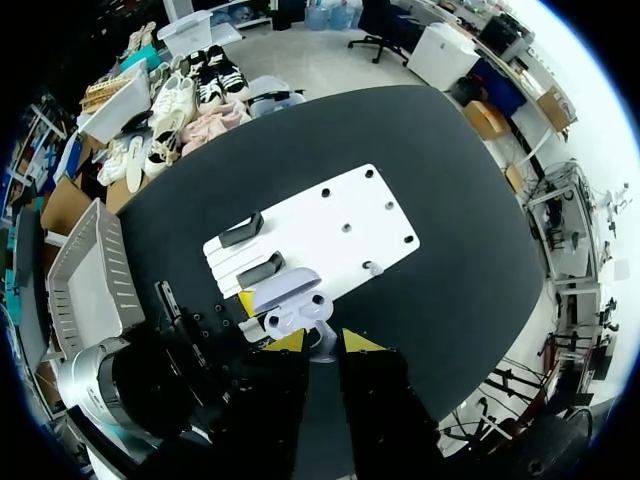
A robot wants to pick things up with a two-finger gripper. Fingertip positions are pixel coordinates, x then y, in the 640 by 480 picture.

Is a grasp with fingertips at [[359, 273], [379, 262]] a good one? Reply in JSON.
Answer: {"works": true}

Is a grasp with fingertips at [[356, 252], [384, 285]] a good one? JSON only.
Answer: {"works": true}

